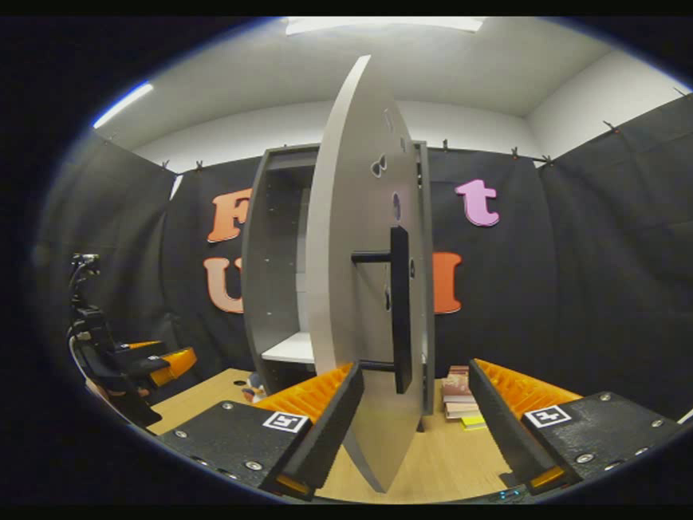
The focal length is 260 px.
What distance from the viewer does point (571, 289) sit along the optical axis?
75.6 cm

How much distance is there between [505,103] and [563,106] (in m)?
0.578

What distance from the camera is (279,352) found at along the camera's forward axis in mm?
616

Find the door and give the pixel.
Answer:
(359,253)

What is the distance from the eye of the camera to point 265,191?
606 mm

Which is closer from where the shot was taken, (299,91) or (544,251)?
(544,251)

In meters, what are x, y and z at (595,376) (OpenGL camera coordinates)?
(0.931, -0.532, -0.528)

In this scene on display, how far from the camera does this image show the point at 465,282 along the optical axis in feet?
3.134

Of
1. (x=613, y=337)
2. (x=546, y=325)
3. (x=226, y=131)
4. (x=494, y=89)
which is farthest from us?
(x=226, y=131)

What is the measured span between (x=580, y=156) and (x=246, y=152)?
2.166 meters

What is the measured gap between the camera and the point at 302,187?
0.841 meters

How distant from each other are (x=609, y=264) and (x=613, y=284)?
0.091 m

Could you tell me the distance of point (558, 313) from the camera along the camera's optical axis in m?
0.820

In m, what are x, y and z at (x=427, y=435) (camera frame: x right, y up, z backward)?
(0.190, -0.560, -0.526)

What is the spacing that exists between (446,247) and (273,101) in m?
2.025

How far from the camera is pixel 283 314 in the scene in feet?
2.431

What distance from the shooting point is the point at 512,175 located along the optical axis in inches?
38.64

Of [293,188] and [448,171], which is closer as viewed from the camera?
[293,188]
